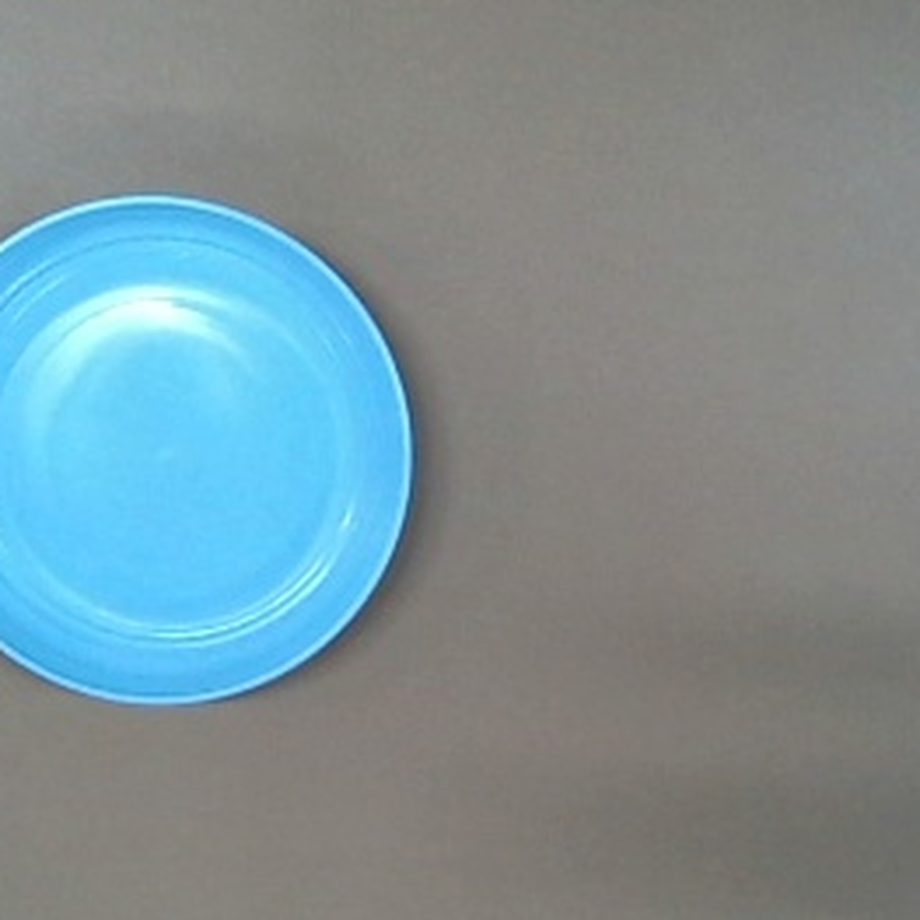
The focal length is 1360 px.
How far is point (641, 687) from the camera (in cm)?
56.5
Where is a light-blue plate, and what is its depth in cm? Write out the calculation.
Location: (159, 421)
Edges: (155, 197), (155, 701)
Apparent span = 701 - 197 = 504 px
Physical span ~ 19.9 cm
Distance from the camera = focal length * physical span / apparent span = 1360 * 19.9 / 504 = 53.7 cm
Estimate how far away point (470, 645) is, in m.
0.562
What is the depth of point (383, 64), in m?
0.531
